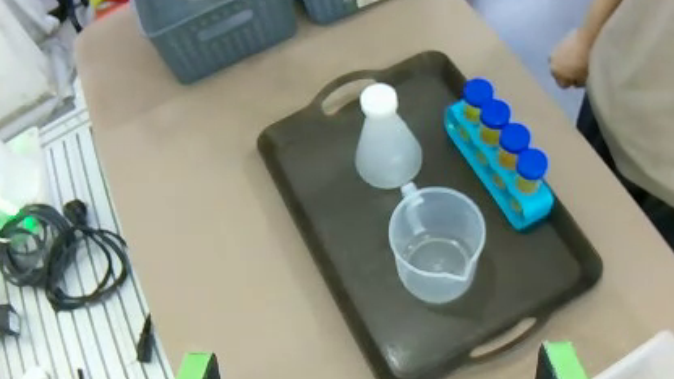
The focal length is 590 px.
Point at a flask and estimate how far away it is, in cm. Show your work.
Pixel: (383, 136)
Endpoints: (360, 136), (413, 136)
Size in the image = 413 - 360 = 53 px
Actual size ≈ 6.3 cm
Distance = focal length × actual size / size in the image = 590 × 6.3 / 53 = 70.1 cm
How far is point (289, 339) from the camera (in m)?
0.66
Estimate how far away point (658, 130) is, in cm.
67.8
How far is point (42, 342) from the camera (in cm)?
83.3
